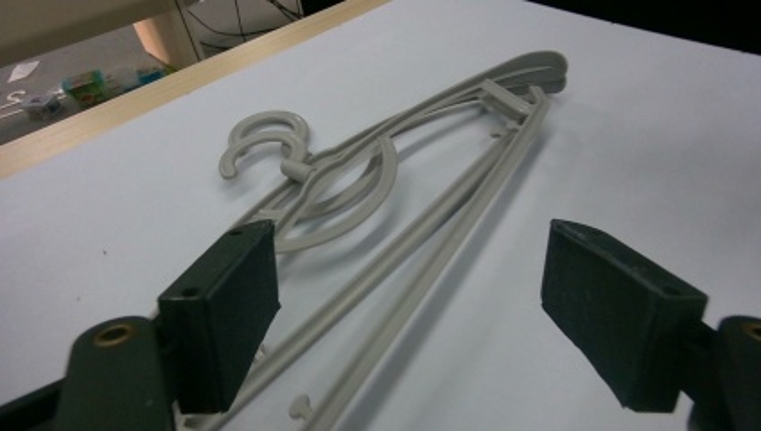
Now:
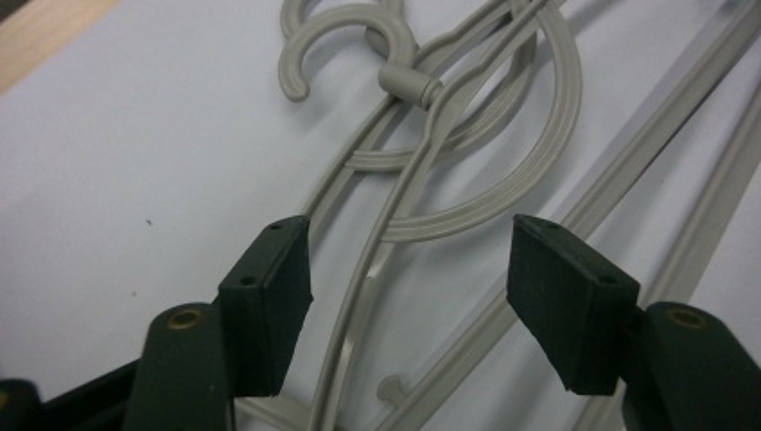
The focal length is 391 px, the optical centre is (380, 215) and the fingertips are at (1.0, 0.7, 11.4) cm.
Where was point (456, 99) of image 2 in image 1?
[326, 179]
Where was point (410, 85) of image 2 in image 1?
[301, 171]
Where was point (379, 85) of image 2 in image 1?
[282, 172]
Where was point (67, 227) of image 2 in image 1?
[37, 255]
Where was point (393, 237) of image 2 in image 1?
[283, 249]
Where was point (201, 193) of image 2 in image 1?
[149, 235]
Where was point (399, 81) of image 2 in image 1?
[294, 169]
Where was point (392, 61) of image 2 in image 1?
[291, 158]
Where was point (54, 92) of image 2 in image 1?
[56, 173]
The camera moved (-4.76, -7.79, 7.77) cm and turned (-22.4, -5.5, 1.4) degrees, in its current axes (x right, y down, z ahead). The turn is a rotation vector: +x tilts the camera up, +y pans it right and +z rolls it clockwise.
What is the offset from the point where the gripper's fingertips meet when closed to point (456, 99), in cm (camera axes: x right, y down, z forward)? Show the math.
In image 1: (326, 179)
Lens distortion: small
With the camera's turn undone = (326, 179) rotated by (22.4, 5.5, -1.4) degrees = (357, 12)
Parallax in x = 357 − 456 = -99 px
Pixels from centre = 357 − 380 = -23 px
Depth = (focal length × move right − pixels from centre × move ahead) / parallax = (391 × (-4.76) − (-23) × 7.77) / (-99) = (-1861.16 − (-178.71)) / (-99) = -1682.45 / (-99) = 17.0 cm
Right of the camera = (x − centre x) × depth / focal length = (456 − 380) × 17.0 / 391 = 3.3 cm
Down from the camera = (y − centre y) × depth / focal length = (99 − 215) × 17.0 / 391 = -5.0 cm
Offset = (right, down, depth) − fingertips = (3.3, -5.0, 17.0) − (1.0, 0.7, 11.4) = (2.3, -5.7, 5.6) cm
Between the fingers? no
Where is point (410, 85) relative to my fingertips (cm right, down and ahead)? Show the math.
In image 1: (301, 171)
Lens distortion: small
With the camera's turn undone = (301, 171) rotated by (22.4, 5.5, -1.4) degrees = (329, 4)
Parallax in x = 329 − 410 = -81 px
Pixels from centre = 329 − 380 = -51 px
Depth = (focal length × move right − pixels from centre × move ahead) / parallax = (391 × (-4.76) − (-51) × 7.77) / (-81) = (-1861.16 − (-396.27)) / (-81) = -1464.89 / (-81) = 18.1 cm
Right of the camera = (x − centre x) × depth / focal length = (410 − 380) × 18.1 / 391 = 1.4 cm
Down from the camera = (y − centre y) × depth / focal length = (85 − 215) × 18.1 / 391 = -6.0 cm
Offset = (right, down, depth) − fingertips = (1.4, -6.0, 18.1) − (1.0, 0.7, 11.4) = (0.4, -6.7, 6.7) cm
Between the fingers? no
